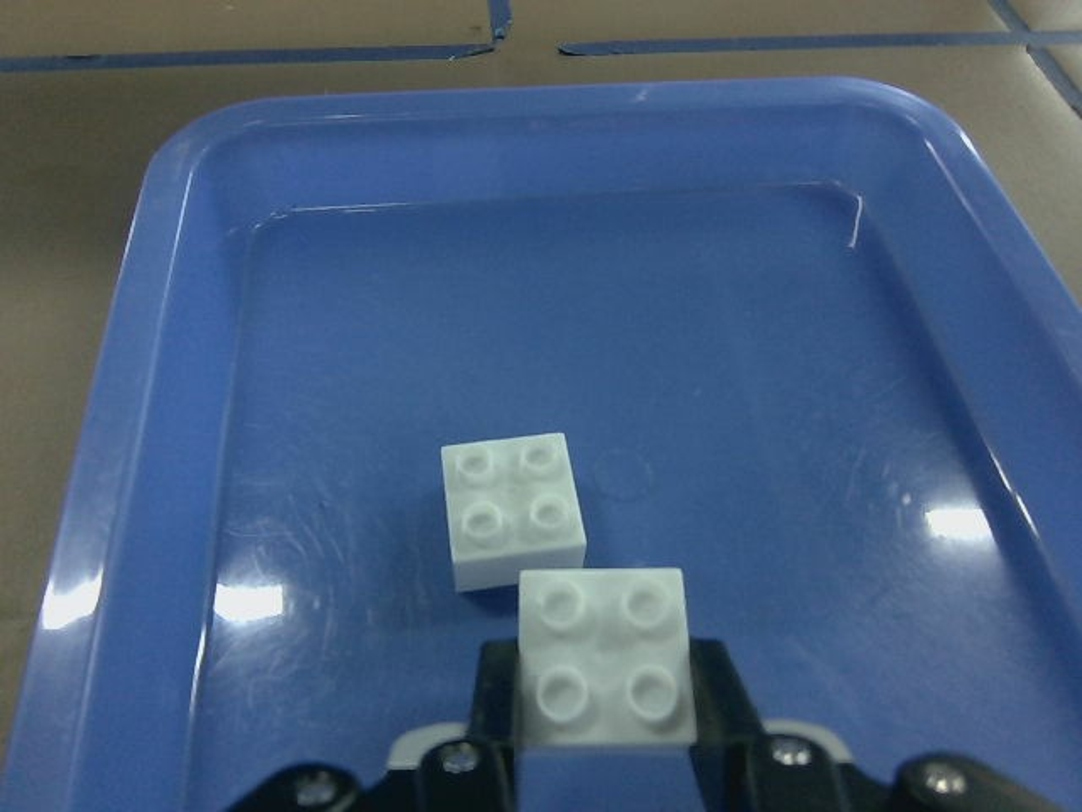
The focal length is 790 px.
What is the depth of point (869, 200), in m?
0.284
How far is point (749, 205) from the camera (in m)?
0.284
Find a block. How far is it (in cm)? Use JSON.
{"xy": [509, 489], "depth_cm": 19.3}
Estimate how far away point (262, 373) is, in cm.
23.5
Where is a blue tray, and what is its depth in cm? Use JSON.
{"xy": [795, 330], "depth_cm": 25.1}
